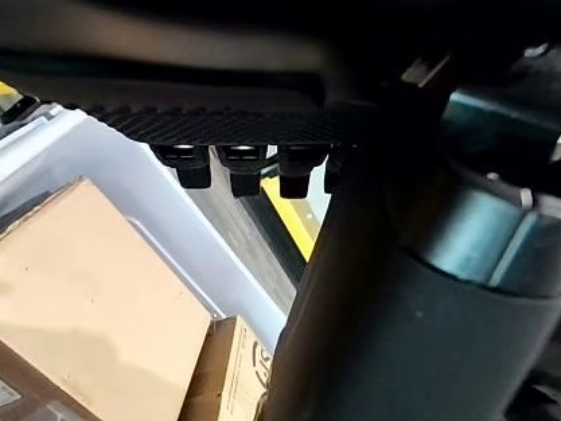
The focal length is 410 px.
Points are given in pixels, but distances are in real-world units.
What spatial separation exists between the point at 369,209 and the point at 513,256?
2.0 centimetres

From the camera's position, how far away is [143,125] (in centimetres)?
7.5

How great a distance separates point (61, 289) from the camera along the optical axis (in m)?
0.362

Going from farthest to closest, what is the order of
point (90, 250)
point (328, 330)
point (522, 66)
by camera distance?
1. point (90, 250)
2. point (328, 330)
3. point (522, 66)

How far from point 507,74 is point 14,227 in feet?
1.302

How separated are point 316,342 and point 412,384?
0.060ft

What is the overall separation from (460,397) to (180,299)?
0.464m

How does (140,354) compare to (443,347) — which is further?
(140,354)

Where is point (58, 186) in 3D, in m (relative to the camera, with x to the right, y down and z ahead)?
(-0.246, -0.026, 0.450)

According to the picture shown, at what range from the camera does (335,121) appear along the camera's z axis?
0.066 m

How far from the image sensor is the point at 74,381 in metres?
0.336

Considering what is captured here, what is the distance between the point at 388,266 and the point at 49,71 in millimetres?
57

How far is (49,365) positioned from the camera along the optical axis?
32.2cm

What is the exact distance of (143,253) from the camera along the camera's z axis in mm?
471

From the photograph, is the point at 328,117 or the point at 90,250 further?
the point at 90,250

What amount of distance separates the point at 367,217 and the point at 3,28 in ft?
0.190

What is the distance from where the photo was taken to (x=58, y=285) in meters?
0.362

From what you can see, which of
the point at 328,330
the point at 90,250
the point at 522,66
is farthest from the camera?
the point at 90,250

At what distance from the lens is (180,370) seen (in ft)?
1.473

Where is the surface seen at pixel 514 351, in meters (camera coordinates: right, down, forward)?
(0.036, 0.022, 0.062)

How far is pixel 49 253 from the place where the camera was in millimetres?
368

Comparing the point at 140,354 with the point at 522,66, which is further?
the point at 140,354

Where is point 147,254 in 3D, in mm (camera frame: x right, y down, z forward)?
(-157, 53, 477)
